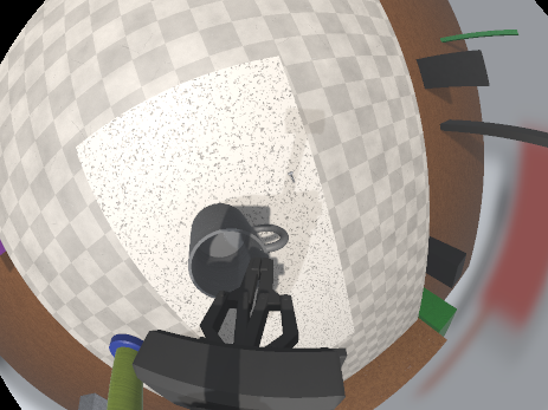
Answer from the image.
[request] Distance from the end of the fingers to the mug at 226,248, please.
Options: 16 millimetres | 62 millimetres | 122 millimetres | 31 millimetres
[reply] 122 millimetres
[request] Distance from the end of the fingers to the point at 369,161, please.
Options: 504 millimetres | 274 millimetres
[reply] 274 millimetres
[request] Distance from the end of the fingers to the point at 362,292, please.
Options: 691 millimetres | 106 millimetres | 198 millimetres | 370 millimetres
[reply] 370 millimetres
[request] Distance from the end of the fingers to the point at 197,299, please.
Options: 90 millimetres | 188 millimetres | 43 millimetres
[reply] 188 millimetres
